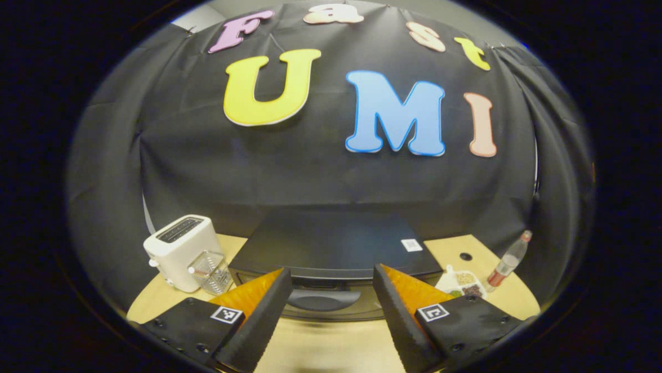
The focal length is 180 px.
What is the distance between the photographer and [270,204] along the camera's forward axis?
56.2 cm

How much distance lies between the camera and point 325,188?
54.5 cm

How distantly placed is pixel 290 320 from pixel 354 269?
8.83 inches

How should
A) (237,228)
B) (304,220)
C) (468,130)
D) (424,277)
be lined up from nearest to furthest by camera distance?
(424,277)
(304,220)
(468,130)
(237,228)

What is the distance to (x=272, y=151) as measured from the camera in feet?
1.68

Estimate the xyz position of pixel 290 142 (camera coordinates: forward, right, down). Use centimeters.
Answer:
(50.5, -12.0, -14.8)

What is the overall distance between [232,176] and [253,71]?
414 mm

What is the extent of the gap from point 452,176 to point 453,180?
0.02m

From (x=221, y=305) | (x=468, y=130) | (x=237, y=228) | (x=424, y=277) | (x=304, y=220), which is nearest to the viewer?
(x=221, y=305)

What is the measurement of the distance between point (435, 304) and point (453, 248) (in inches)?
24.42

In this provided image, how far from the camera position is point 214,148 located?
505mm

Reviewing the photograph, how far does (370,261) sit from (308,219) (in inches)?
7.67

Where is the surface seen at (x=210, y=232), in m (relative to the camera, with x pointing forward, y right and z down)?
(0.399, -0.339, 0.143)

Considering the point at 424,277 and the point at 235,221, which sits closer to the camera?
the point at 424,277

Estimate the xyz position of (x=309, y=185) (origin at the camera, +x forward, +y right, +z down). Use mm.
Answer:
(543, -68, -3)

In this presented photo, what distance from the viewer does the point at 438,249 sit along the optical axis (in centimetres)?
51.3

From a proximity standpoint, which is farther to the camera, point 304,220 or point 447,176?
point 447,176

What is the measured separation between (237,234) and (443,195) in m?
0.79

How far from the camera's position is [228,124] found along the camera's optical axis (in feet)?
1.58

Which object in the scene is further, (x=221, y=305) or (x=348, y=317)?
(x=348, y=317)

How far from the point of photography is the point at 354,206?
561 mm

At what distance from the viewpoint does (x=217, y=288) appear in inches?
11.69

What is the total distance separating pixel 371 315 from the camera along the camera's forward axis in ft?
0.82
